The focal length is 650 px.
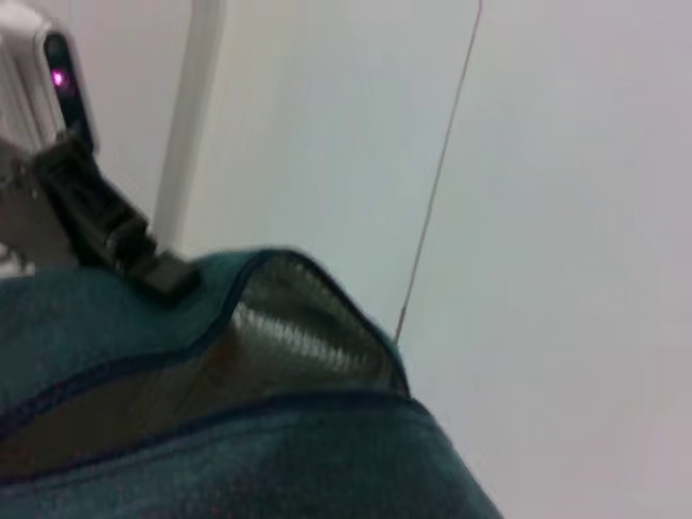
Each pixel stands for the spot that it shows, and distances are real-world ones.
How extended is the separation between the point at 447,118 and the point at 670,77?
180mm

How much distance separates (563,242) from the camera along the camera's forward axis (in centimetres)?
40.1

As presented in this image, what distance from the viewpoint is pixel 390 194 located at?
1.832 feet

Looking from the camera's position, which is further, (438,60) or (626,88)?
(438,60)

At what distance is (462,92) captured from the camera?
0.49 meters

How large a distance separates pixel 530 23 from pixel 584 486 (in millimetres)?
294

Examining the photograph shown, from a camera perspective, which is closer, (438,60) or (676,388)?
(676,388)

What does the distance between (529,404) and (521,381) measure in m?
0.01

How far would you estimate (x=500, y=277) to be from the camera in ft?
1.45

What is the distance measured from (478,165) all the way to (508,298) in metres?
0.10

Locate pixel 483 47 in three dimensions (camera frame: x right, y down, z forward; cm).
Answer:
(9.4, -15.4, 47.4)

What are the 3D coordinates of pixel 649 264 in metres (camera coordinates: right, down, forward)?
(0.159, 0.002, 0.355)

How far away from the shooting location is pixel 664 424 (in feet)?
1.14

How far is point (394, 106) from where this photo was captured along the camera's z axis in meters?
0.57

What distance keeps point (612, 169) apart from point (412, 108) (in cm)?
20.7

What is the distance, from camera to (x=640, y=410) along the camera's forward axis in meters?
0.36

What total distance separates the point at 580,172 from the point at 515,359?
0.13m

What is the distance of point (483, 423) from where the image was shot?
453 millimetres

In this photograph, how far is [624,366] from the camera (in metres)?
0.37

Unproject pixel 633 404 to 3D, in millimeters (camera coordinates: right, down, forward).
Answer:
(153, 78, 361)

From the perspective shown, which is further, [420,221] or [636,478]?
[420,221]
